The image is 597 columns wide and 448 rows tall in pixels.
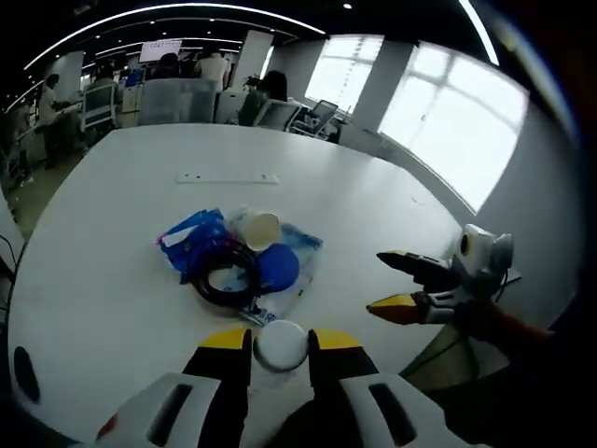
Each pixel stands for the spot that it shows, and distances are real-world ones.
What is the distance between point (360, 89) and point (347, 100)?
0.332 m

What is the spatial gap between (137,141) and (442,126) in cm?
251.5

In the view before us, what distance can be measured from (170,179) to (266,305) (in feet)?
1.401

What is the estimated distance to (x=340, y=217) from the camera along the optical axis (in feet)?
1.699

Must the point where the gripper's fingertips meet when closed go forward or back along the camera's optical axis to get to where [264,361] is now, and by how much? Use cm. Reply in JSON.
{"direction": "back", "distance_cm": 4.1}

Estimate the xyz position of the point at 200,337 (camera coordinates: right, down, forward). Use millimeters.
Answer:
(-133, 147, 238)

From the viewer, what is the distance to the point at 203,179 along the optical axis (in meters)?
0.485

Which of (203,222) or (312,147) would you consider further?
(312,147)

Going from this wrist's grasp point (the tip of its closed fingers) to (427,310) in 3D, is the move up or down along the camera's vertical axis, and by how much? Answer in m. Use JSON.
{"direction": "down", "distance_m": 0.024}

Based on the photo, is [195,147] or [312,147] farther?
[312,147]

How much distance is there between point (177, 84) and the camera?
77.7 centimetres

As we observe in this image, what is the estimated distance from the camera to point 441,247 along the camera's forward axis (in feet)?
1.951

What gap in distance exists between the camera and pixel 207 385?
0.163 ft

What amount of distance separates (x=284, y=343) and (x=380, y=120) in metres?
2.763

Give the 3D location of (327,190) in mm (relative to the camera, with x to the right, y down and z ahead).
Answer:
(114, -140, 594)

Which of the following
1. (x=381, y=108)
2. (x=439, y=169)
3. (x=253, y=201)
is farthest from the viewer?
(x=381, y=108)

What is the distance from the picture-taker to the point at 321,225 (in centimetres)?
47.1

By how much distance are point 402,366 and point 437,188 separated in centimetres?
198.1

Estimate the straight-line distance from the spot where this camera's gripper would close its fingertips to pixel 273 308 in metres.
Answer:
0.185

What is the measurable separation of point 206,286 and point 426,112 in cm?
253.1

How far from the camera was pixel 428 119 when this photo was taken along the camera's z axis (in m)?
1.511

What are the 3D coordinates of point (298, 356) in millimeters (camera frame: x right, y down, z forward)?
(4, 60, 85)

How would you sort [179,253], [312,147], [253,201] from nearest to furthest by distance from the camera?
[179,253] → [253,201] → [312,147]

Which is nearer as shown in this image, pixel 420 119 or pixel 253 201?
pixel 253 201

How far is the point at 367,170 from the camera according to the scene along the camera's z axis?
0.843 m

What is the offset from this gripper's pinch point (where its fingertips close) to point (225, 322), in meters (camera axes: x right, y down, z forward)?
(-0.097, 0.080, 0.142)

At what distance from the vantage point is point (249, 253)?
33.9 centimetres
